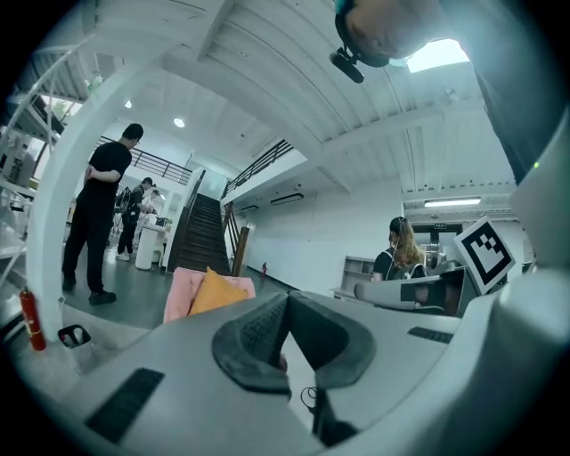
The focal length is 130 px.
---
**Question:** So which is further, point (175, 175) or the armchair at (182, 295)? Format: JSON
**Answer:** {"estimate": "point (175, 175)"}

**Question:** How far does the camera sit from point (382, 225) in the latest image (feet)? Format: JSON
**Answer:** {"estimate_ft": 7.0}

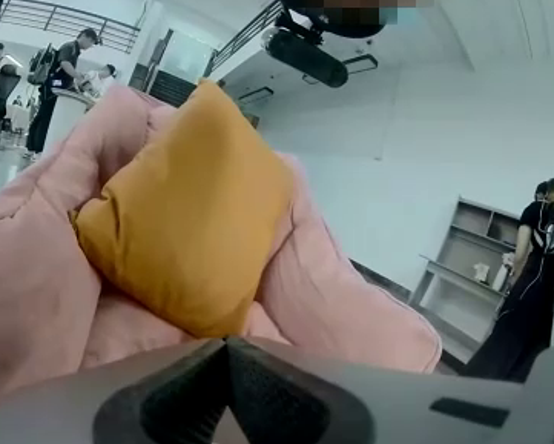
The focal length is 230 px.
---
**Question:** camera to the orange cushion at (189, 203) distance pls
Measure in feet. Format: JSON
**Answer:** {"estimate_ft": 1.1}

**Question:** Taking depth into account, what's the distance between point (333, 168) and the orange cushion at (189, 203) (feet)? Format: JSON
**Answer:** {"estimate_ft": 10.1}

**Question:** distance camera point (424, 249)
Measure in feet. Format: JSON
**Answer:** {"estimate_ft": 7.0}

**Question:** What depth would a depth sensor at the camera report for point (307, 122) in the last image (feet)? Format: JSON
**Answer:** {"estimate_ft": 12.3}

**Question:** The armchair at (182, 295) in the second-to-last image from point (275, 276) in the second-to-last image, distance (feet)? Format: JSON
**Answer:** {"estimate_ft": 10.6}

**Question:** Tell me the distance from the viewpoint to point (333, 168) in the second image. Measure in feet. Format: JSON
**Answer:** {"estimate_ft": 10.5}

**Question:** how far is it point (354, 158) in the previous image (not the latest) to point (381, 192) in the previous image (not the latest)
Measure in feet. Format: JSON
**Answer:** {"estimate_ft": 2.9}

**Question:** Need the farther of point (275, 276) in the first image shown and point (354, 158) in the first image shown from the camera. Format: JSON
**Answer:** {"estimate": "point (275, 276) in the first image shown"}

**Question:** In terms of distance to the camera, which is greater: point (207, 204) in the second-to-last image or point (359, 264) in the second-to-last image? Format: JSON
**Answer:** {"estimate": "point (207, 204) in the second-to-last image"}

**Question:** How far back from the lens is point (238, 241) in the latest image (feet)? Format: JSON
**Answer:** {"estimate_ft": 1.4}

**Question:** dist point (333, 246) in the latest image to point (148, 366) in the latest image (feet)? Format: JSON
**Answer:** {"estimate_ft": 1.7}

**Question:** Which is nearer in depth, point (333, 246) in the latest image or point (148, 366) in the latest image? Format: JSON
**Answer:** {"estimate": "point (148, 366) in the latest image"}

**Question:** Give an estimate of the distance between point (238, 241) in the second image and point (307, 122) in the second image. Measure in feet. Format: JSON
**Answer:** {"estimate_ft": 12.3}

